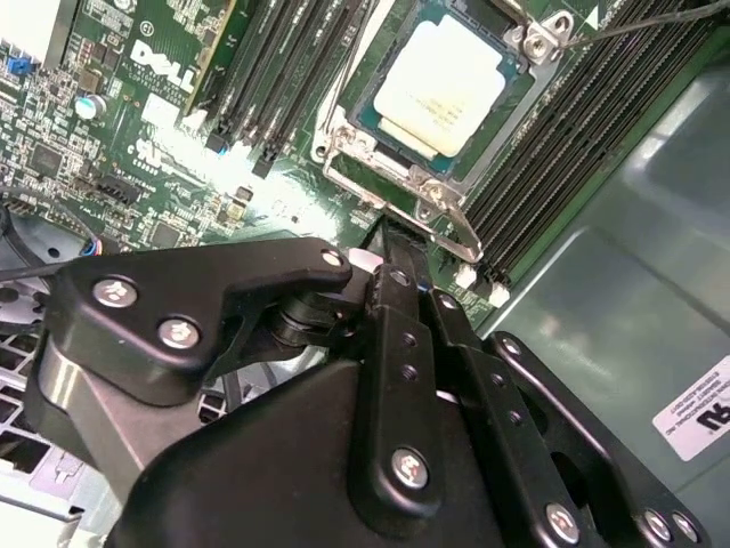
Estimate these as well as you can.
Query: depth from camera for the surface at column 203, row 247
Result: Approximately 0.095 metres.
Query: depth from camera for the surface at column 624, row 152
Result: Approximately 0.204 metres.
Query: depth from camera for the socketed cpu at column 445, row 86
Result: Approximately 0.182 metres.
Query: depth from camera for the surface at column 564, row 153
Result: Approximately 0.203 metres.
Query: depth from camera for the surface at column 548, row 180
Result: Approximately 0.208 metres.
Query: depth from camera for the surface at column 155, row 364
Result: Approximately 0.066 metres.
